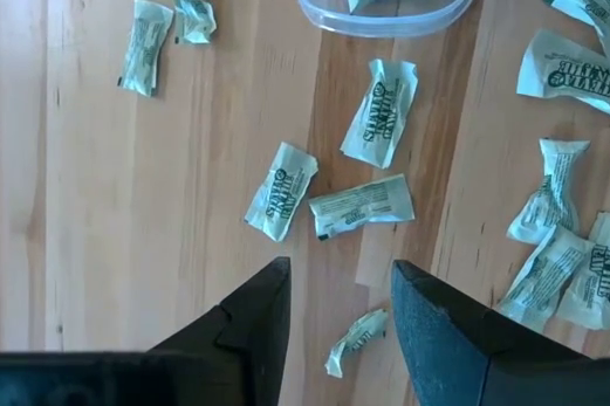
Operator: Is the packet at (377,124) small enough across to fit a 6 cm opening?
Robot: Yes.
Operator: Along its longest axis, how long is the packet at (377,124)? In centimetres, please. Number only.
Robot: 5.8
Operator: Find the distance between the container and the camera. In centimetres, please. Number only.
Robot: 21.5
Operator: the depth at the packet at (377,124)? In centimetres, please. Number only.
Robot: 22.2
